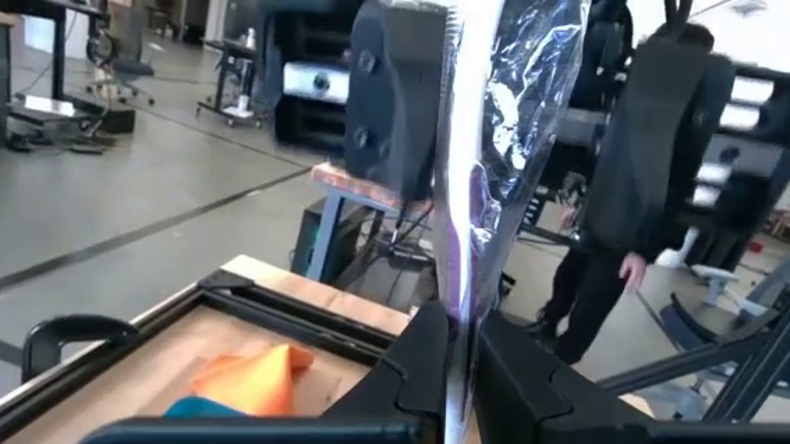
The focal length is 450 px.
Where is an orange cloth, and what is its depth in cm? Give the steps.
Pixel: (243, 382)
Opposite edges: (194, 379), (291, 379)
Size in the image = 291 − 194 = 97 px
Actual size ≈ 10.5 cm
Depth = focal length × actual size / size in the image = 450 × 10.5 / 97 = 48.7 cm
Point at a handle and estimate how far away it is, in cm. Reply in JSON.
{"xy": [60, 331], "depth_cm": 46.7}
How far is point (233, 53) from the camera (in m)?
5.501
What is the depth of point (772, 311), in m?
0.531
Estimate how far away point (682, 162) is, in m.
0.141
